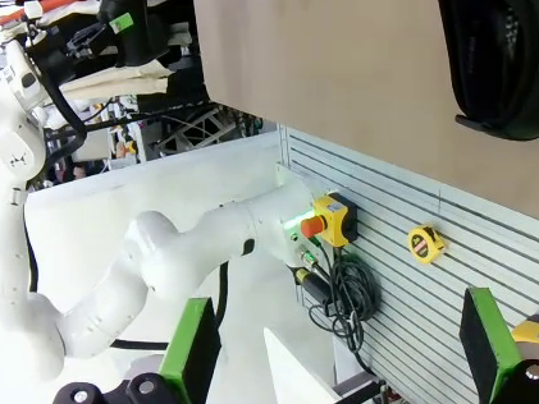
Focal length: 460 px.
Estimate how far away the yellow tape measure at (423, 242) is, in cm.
75.4
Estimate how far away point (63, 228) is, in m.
1.596
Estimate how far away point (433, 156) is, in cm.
47.8
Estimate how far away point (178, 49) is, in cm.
187.3
